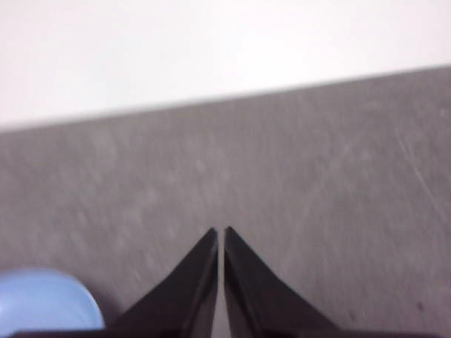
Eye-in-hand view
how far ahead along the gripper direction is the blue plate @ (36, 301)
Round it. Approximately 0.13 metres.
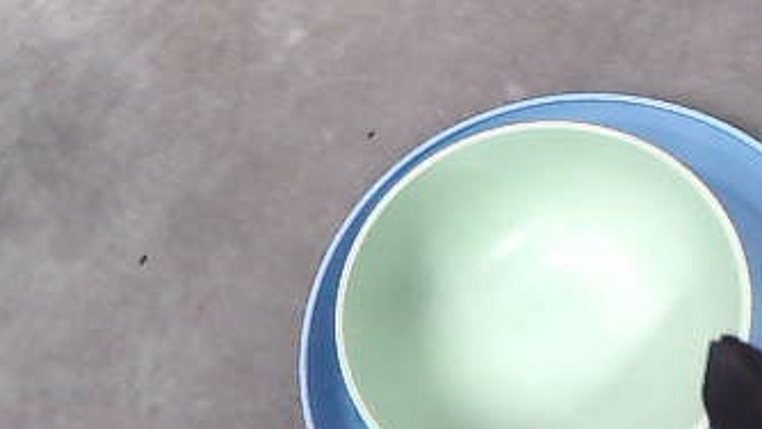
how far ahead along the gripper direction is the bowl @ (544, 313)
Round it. Approximately 0.24 metres.
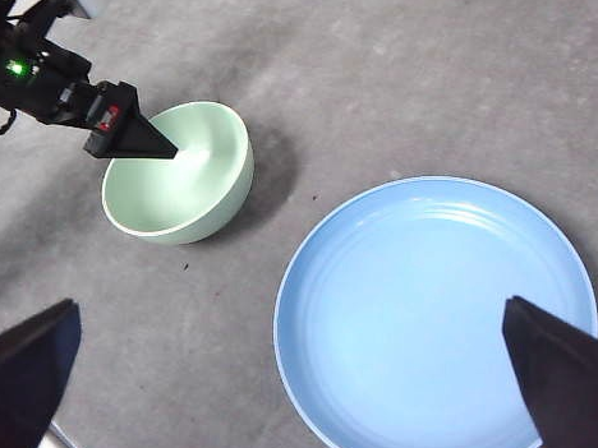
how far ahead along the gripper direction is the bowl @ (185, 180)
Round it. Approximately 0.39 metres.
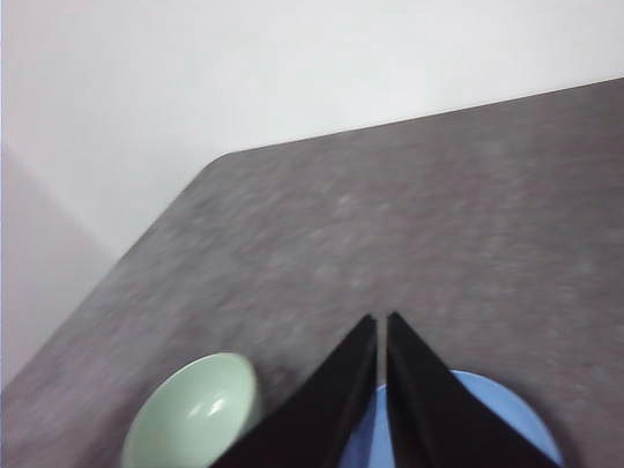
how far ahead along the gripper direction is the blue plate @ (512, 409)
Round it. Approximately 0.21 metres.
